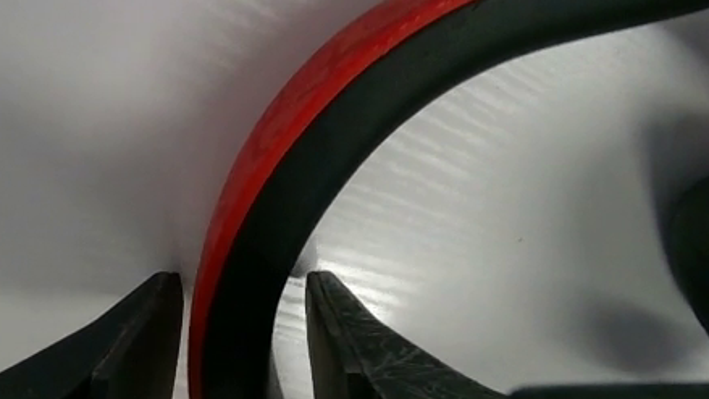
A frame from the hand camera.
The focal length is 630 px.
Q1. Which direction and how far sideways to align the fingertips with the red-and-black headband in metres? A rough figure will do.
A1. right by 0.05

Q2. What's the z-distance of the red-and-black headband from the camera in metres? A rough figure will do. Just the number.
A2. 0.12

